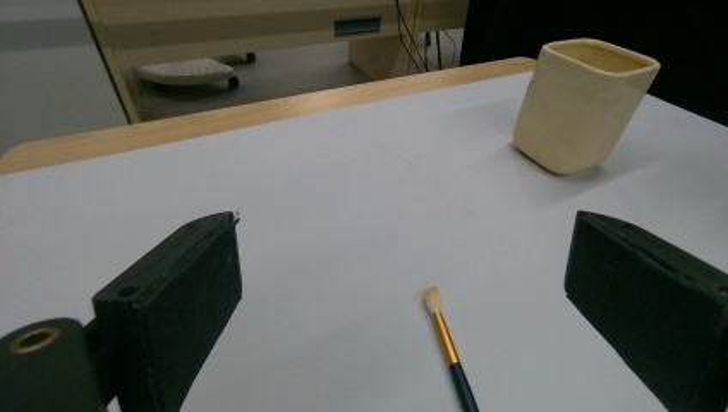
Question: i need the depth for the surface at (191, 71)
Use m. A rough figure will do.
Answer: 1.71

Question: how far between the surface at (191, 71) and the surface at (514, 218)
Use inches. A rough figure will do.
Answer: 70

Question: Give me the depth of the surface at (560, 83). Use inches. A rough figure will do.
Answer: 13

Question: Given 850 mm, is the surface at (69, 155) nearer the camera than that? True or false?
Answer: True.

